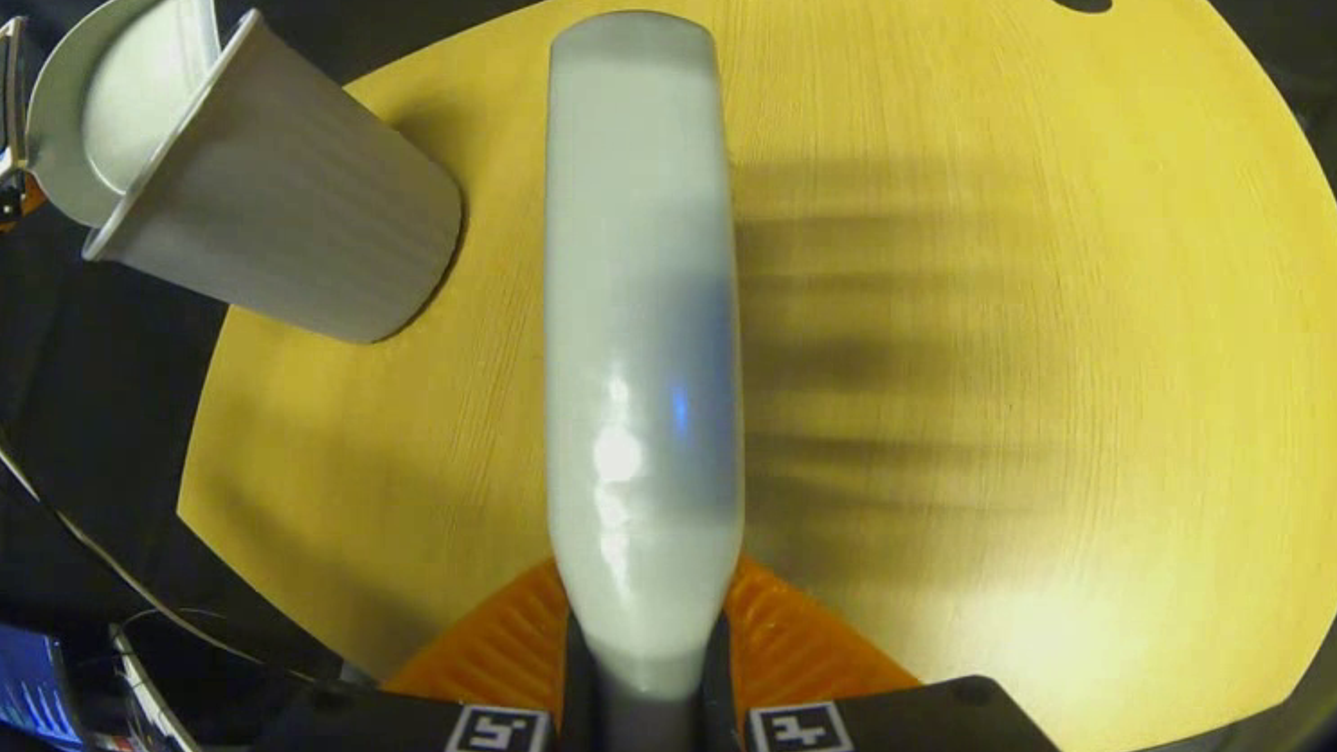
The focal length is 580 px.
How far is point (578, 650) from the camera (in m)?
0.095
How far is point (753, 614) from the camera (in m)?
0.104
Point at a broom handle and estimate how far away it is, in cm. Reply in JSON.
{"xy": [637, 357], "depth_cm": 9.7}
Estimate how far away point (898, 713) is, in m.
0.061
